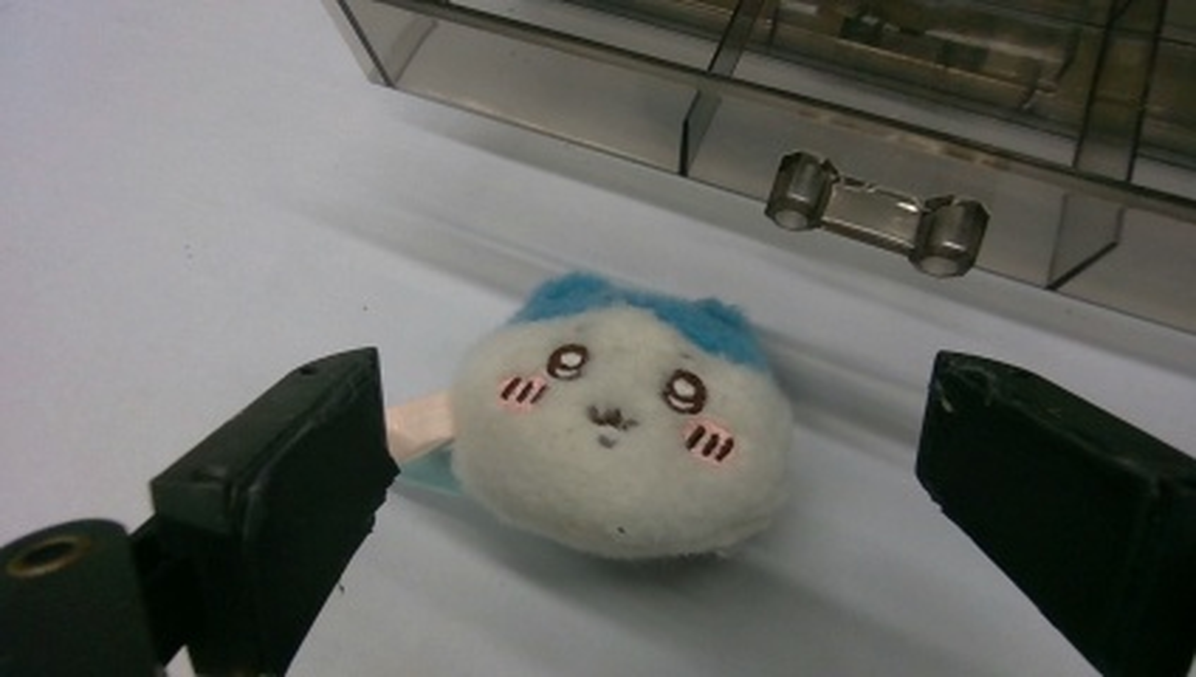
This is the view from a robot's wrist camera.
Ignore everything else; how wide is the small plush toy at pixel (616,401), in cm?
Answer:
6.0 cm, roughly.
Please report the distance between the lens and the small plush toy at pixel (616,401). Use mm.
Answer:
Close to 104 mm.
